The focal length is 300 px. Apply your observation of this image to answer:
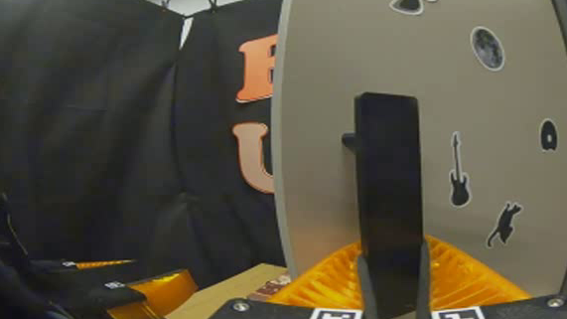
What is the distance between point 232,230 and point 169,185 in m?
0.302

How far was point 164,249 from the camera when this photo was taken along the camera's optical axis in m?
1.068

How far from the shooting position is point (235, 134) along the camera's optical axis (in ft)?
3.502

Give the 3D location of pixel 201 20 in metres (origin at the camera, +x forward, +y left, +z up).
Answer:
(1.064, 0.395, 0.601)

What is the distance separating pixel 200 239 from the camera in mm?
1071

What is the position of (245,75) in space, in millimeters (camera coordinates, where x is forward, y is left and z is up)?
(1040, 152, 330)

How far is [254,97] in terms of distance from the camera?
1.036 m

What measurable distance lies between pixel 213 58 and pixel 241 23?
0.603 ft

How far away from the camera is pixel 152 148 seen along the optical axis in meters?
1.020

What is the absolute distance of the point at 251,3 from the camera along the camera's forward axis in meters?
1.048

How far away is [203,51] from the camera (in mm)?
1056

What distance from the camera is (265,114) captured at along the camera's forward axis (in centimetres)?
103.9

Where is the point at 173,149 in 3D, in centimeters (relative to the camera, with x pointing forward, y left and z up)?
(105.3, 42.5, 2.8)

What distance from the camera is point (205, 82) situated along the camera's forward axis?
3.463 ft

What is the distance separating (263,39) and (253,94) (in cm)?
23.3
